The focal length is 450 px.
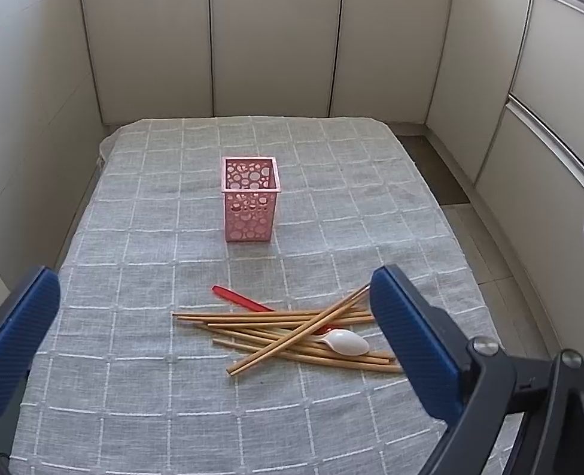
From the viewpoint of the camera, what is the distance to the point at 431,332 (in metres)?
0.079

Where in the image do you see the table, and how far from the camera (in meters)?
(170, 446), 0.320 meters

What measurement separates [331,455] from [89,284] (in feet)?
1.165

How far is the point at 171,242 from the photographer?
50.2cm

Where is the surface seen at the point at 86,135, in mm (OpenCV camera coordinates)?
(-600, -289, 942)

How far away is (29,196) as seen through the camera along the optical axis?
2.136 ft

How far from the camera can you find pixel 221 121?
2.394ft

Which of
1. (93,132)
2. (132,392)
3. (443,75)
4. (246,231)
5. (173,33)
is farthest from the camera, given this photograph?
(443,75)

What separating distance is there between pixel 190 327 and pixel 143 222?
0.194 meters

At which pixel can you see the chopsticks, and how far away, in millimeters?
[290, 337], 412 millimeters

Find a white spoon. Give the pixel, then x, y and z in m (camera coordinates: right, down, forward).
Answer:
[343, 342], at (0.061, 0.120, 0.412)

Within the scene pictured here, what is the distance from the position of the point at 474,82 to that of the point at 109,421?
1.176 meters

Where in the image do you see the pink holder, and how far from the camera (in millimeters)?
(251, 198), 471 millimeters

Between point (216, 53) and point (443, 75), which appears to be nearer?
point (216, 53)

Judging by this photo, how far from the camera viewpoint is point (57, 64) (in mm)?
704

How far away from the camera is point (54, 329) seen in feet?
1.221

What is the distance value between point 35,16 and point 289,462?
92.3cm

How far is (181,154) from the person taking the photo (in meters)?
0.643

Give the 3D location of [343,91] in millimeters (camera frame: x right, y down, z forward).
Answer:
(182, -464, 1143)

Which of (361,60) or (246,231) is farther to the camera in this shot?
(361,60)

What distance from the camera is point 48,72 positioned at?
0.665 metres

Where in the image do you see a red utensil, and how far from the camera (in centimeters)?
[235,297], 45.4 centimeters
